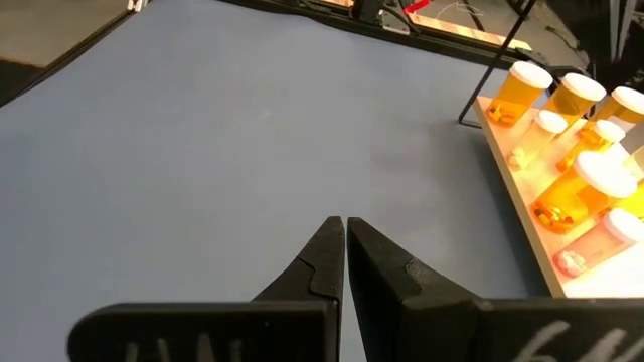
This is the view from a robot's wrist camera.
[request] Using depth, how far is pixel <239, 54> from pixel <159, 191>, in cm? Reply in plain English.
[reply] The distance is about 26.9 cm.
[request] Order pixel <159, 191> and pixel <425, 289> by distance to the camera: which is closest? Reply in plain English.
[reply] The closer one is pixel <425, 289>.
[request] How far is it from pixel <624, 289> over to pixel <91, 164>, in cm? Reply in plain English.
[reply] Approximately 47.6 cm.
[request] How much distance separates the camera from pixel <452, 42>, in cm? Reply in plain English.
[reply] It's 63.2 cm away.
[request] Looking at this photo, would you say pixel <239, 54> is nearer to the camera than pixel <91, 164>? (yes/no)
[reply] no
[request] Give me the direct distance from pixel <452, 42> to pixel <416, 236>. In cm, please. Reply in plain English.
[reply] Close to 47.8 cm.
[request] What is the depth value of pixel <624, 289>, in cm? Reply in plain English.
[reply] I'd estimate 26.8 cm.
